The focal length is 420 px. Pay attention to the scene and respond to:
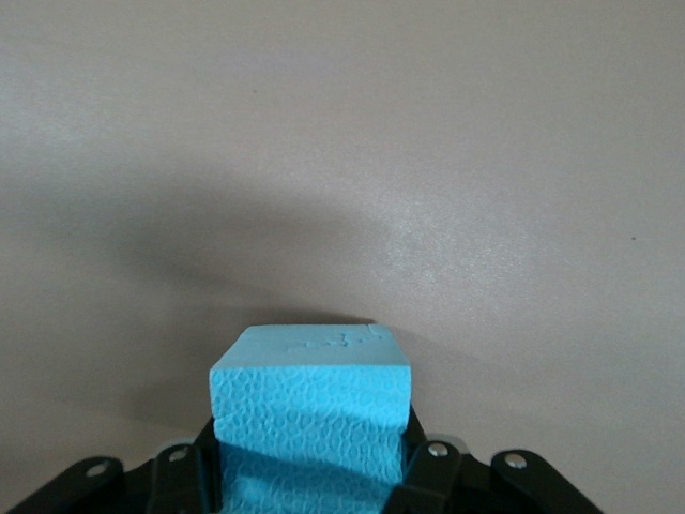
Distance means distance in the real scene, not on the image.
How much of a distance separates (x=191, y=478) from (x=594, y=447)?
18.8cm

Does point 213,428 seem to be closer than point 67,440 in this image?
Yes

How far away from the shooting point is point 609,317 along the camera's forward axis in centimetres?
19.3

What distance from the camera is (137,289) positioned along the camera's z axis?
0.591 feet

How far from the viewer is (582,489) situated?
0.647 feet

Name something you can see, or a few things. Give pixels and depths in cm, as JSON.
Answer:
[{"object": "blue cube", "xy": [309, 407], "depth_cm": 12.2}]

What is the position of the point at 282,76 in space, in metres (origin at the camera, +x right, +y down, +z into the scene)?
(-0.027, -0.079, 0.178)

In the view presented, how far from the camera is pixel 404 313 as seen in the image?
0.19 m

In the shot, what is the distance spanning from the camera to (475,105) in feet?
0.60

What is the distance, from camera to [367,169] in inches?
7.17

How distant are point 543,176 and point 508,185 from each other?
0.65 inches

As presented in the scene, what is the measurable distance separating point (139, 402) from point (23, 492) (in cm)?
6.5

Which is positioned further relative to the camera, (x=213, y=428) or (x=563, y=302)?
(x=563, y=302)

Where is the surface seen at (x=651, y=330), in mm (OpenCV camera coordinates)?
(145, 34, 194)

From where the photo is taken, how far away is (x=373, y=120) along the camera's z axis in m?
0.18

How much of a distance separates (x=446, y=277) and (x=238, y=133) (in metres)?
0.11

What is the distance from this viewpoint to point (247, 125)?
0.585 ft

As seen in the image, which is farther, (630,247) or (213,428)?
(630,247)
